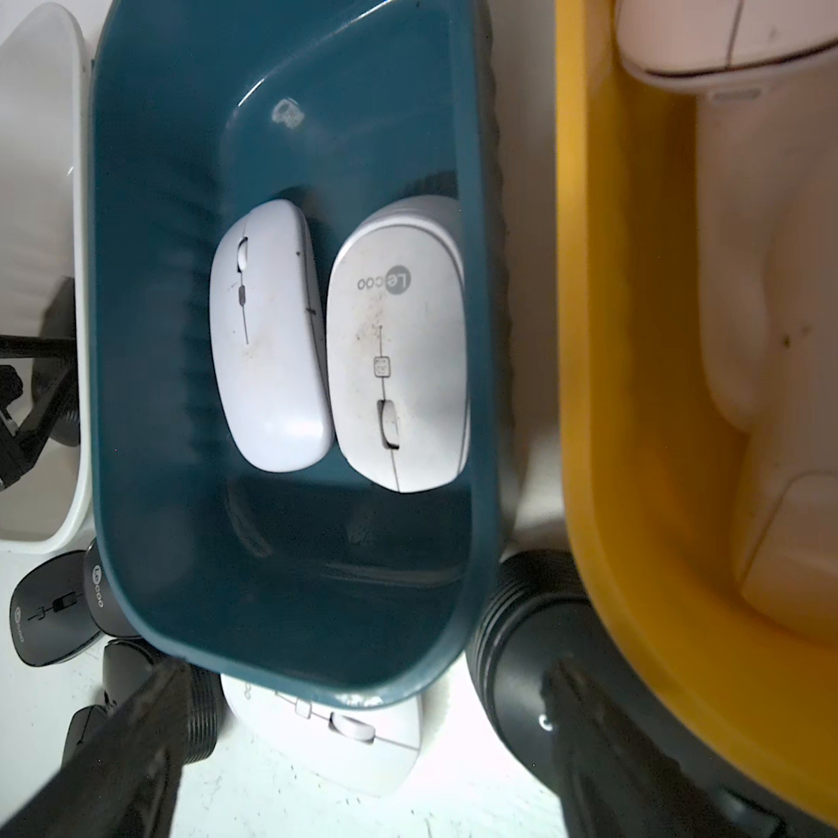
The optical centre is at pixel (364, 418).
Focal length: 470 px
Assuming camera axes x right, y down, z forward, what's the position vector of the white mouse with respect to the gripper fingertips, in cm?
(-1.4, 6.1, 8.0)
